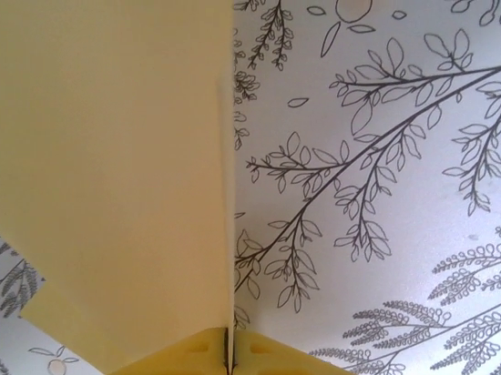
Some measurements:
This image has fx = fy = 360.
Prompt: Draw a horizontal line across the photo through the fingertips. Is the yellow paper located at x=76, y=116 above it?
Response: Yes

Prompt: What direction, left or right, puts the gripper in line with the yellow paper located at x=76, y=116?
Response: Left

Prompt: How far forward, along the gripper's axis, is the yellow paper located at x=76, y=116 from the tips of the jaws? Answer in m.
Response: 0.050 metres

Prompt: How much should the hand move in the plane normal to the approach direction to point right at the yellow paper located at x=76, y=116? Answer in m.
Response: Left by 0.050 metres, then up by 0.051 metres

